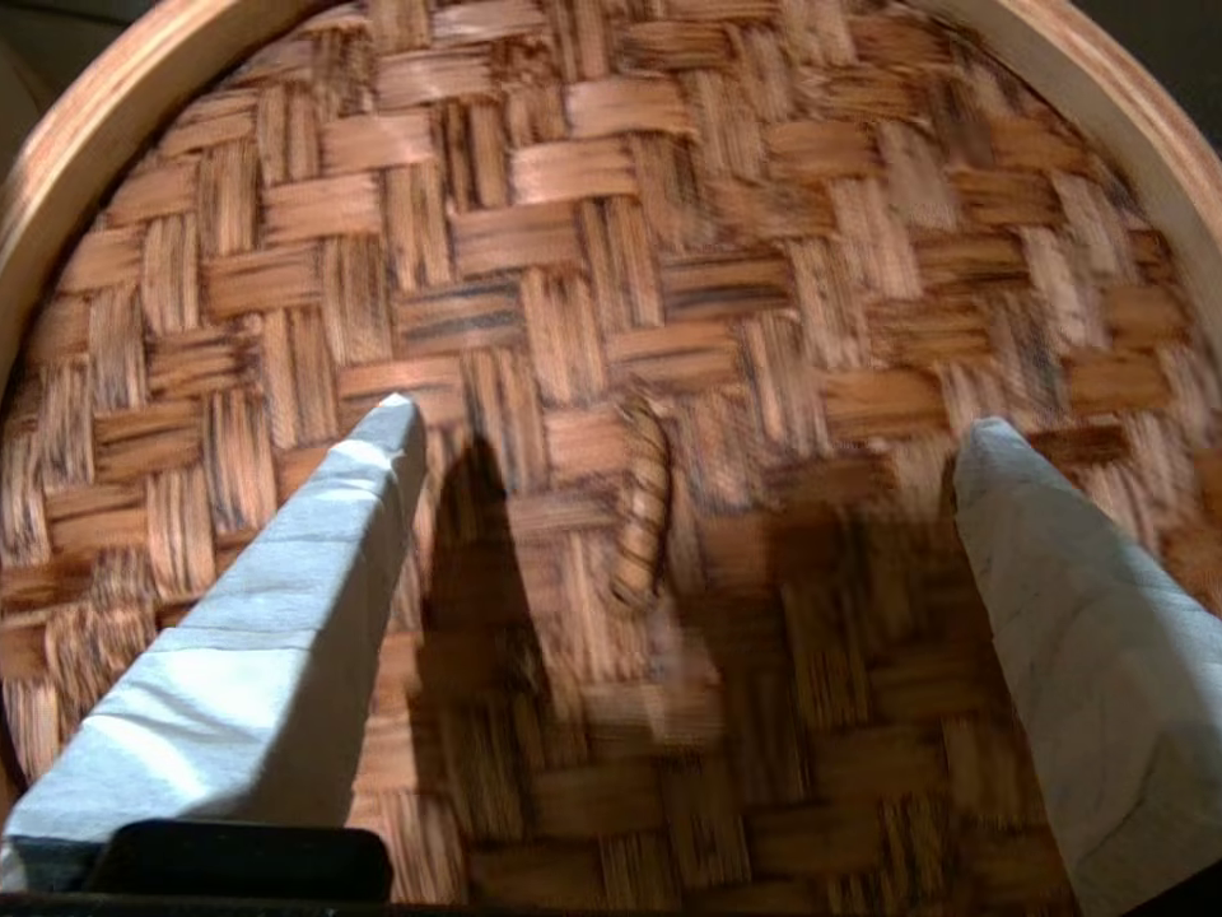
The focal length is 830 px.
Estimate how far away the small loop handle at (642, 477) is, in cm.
15.4
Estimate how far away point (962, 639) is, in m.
0.153
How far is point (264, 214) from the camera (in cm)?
16.6
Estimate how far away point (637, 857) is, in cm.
14.9
